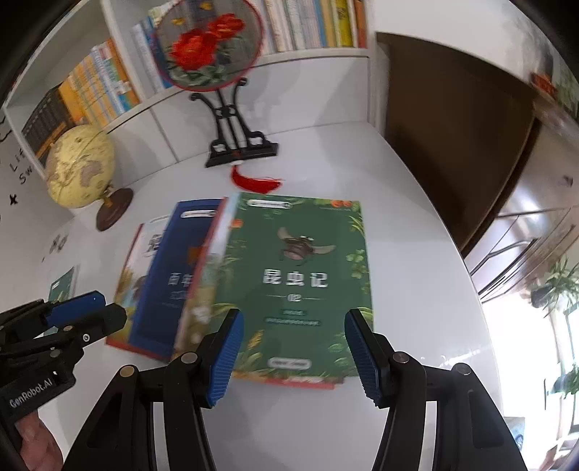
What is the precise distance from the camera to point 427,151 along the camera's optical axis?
29.9 centimetres

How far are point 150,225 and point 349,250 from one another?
32.3 centimetres

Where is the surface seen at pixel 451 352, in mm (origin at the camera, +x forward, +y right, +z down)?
(184, 176, 106)

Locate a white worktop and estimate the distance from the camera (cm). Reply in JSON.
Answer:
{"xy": [416, 254], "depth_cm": 25.2}

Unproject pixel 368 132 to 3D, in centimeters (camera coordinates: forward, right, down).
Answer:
(41.5, 16.6, -27.2)

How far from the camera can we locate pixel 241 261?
0.246 m

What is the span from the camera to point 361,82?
14.12 inches

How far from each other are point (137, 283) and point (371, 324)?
309 mm

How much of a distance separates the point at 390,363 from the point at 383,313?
162 millimetres

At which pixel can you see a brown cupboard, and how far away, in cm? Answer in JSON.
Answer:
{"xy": [452, 127], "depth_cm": 20.9}

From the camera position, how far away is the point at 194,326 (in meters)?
0.205

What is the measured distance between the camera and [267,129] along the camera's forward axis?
1.473ft

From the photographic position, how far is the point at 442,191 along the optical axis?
0.941 feet

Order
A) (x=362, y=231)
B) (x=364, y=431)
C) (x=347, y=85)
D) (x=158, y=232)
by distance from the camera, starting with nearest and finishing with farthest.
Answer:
(x=364, y=431), (x=362, y=231), (x=158, y=232), (x=347, y=85)

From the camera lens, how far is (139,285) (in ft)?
0.855

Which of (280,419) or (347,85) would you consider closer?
(280,419)

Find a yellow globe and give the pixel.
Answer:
[79, 170]

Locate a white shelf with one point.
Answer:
(308, 62)

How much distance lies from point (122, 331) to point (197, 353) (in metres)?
0.251

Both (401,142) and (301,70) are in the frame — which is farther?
(401,142)

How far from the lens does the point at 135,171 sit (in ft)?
1.506
